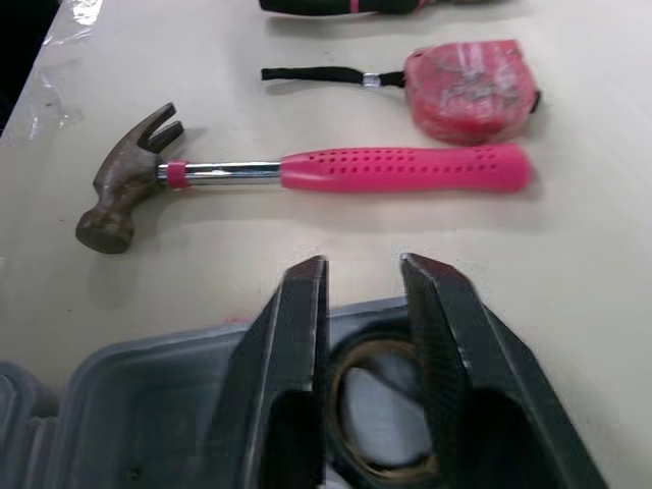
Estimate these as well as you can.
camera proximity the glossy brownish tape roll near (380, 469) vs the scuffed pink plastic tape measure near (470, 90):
glossy brownish tape roll
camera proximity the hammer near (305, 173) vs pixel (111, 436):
pixel (111, 436)
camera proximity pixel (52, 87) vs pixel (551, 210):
pixel (551, 210)
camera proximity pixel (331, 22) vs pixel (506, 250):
pixel (506, 250)
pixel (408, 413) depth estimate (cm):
10.8
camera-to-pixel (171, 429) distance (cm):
11.5
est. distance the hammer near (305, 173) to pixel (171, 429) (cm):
9.8
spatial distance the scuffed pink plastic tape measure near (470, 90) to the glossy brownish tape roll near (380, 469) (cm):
15.1
